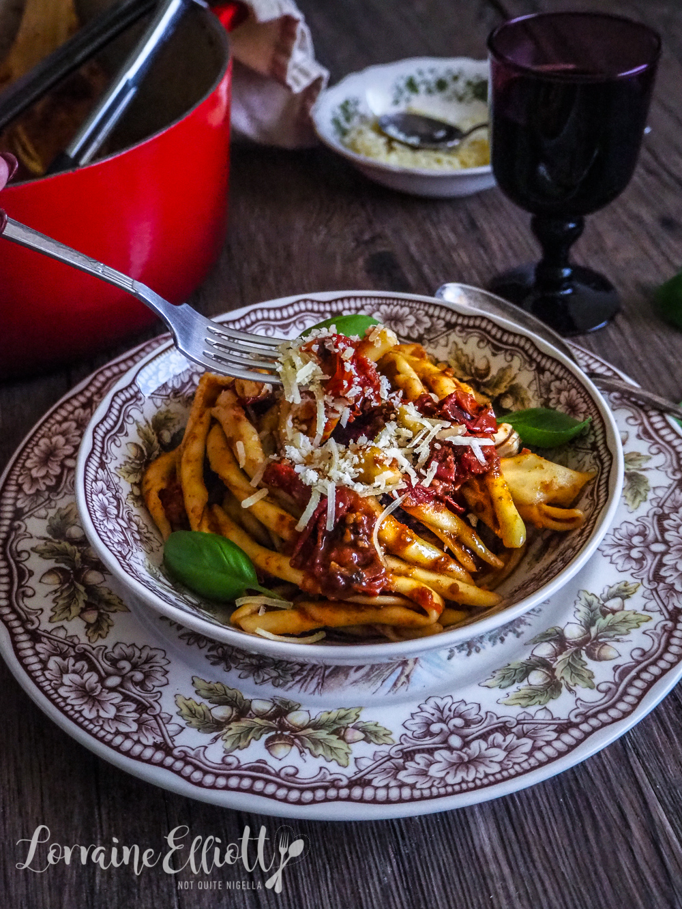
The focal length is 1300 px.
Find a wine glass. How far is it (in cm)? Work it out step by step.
Location: (567, 146)
Edge pixels: (556, 329), (575, 13)
Span in the image = √((575 - 556)² + (329 - 13)²) = 317 px
Physical span ≈ 13.9 cm
Distance = focal length · physical span / span in the image = 1300 · 13.9 / 317 = 57.0 cm
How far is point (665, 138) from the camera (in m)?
0.750
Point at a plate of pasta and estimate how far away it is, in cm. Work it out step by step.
Location: (353, 482)
Edge pixels: (80, 504), (621, 459)
Span in the image = √((621 - 80)² + (504 - 459)²) = 543 px
Physical span ≈ 19.1 cm
Distance = focal length · physical span / span in the image = 1300 · 19.1 / 543 = 45.7 cm
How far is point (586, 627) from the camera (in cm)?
44.5
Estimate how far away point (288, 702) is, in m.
0.427
